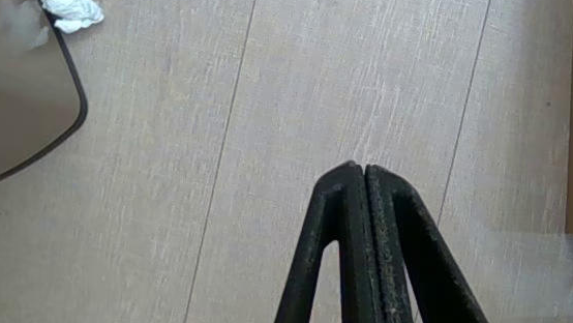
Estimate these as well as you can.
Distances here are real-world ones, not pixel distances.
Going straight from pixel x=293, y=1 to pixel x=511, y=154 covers 26.2 cm.
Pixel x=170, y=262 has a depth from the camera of 66.1 cm.
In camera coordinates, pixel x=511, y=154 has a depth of 65.6 cm.
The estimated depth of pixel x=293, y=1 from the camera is 66.8 cm.
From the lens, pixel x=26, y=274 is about 66.7 cm away.
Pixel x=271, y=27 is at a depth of 66.8 cm.
